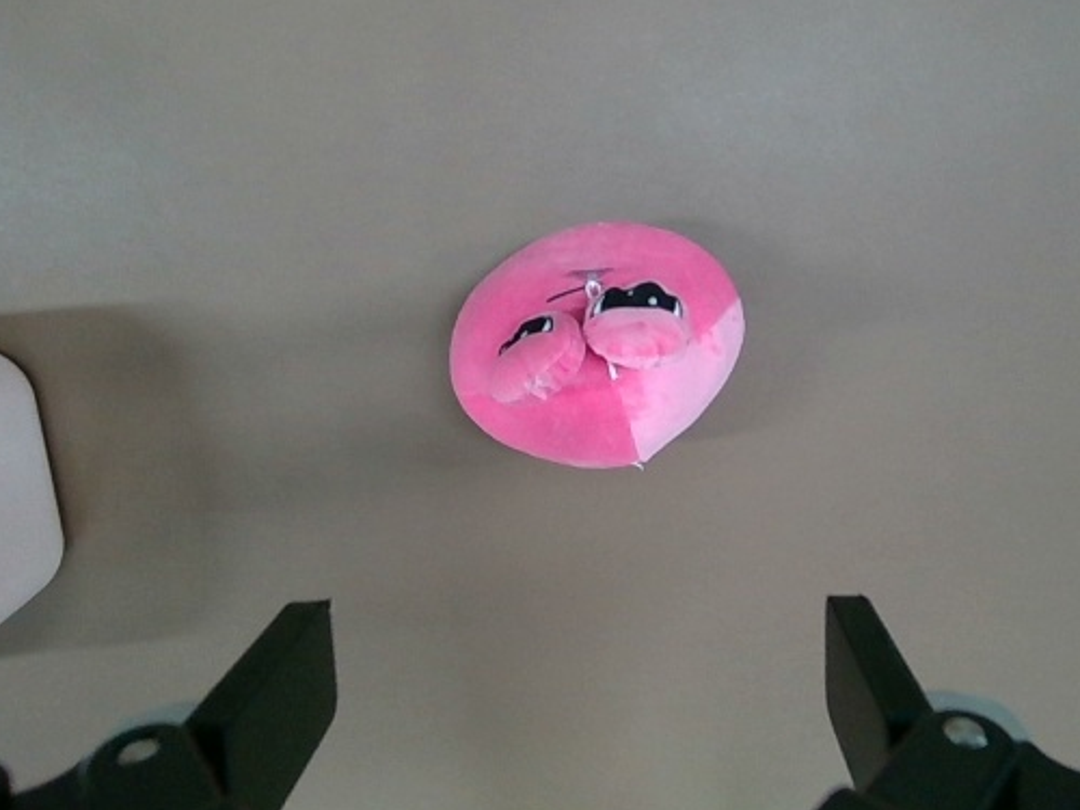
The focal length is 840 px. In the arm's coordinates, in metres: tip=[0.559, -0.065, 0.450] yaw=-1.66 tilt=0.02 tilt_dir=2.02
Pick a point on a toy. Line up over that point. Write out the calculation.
Toy: at (595, 346)
Spot straight below the gripper: (620, 357)
Error right in the image ≈ -0.013 m
Error up in the image ≈ 0.004 m
Image right, in the arm's axes = (cos(yaw), sin(yaw)) = (cos(-1.66), sin(-1.66)) = (-0.089, -0.996)
Image up, in the arm's axes = (-sin(yaw), cos(yaw)) = (0.996, -0.089)
Move = error right × image right + error up × image up = -0.013 × (-0.089, -0.996) + 0.004 × (0.996, -0.089) = (0.005, 0.013) m
Target = tip + move = (0.559, -0.065) + (0.005, 0.013) = (0.564, -0.052) m
Length of the move = √(0.005² + 0.013²) = 0.014 m
Lined up to begin with (within 0.02 m)? 0.014 < 0.02, so yes
